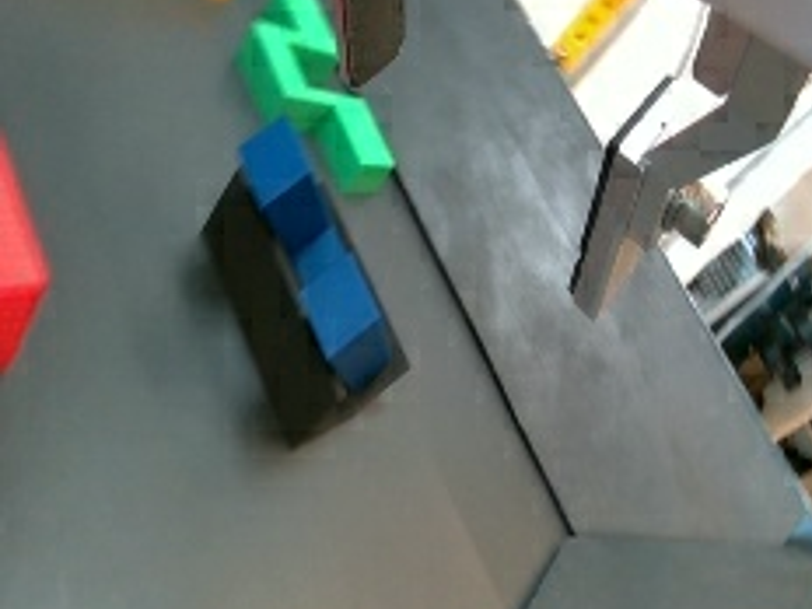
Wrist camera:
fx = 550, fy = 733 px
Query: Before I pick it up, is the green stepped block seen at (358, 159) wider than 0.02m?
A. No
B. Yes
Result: B. Yes
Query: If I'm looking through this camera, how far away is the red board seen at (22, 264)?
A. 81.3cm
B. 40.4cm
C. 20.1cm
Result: C. 20.1cm
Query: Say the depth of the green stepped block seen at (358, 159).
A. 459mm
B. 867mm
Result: A. 459mm
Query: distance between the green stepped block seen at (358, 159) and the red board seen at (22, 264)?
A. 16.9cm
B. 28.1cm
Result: B. 28.1cm
